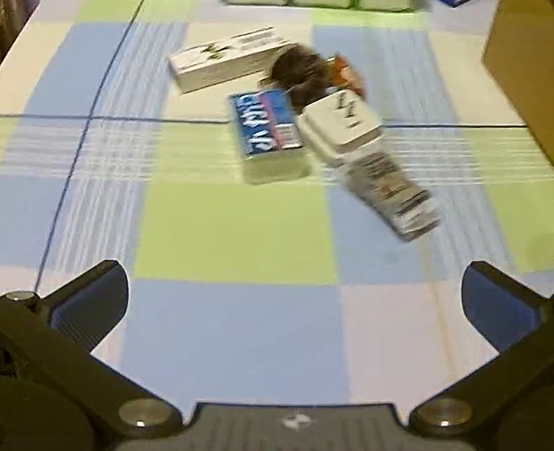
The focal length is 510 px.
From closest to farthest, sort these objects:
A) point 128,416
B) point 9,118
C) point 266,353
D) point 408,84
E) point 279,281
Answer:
point 128,416
point 266,353
point 279,281
point 9,118
point 408,84

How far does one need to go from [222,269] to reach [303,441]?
0.316 meters

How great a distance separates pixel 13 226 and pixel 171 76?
22.8cm

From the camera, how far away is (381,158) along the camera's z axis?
16.54 inches

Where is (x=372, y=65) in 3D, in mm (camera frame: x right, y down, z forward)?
(105, -173, 535)

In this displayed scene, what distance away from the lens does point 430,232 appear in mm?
403

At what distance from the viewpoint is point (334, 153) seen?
43.5cm

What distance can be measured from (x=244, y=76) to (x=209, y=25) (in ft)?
0.363

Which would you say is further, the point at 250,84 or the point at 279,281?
the point at 250,84

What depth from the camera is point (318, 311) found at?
1.170 ft

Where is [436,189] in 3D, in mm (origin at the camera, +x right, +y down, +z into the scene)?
(139, -29, 433)

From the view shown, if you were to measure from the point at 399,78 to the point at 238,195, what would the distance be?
23.7cm

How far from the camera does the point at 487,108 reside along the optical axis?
50.3 cm

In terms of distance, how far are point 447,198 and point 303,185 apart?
126 millimetres

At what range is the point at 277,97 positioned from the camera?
0.448 meters

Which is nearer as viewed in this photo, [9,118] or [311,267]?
[311,267]

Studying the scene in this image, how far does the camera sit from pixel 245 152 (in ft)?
1.342

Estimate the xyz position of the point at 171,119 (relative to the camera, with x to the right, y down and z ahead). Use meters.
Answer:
(-0.100, -0.097, 0.469)

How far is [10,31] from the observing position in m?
1.564

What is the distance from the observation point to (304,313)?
13.94 inches

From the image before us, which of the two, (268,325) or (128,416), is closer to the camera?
(128,416)

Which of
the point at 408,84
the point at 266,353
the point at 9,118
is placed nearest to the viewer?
the point at 266,353

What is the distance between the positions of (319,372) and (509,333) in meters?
0.231
